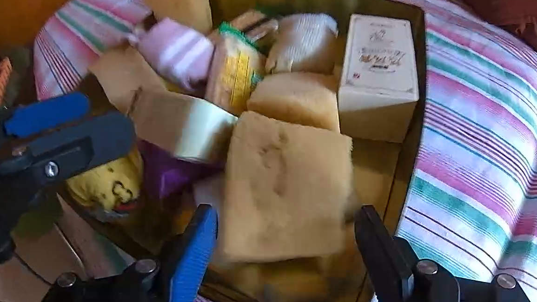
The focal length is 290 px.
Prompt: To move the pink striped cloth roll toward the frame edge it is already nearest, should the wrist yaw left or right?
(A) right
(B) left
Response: A

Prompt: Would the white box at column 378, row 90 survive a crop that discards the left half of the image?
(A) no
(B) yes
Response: B

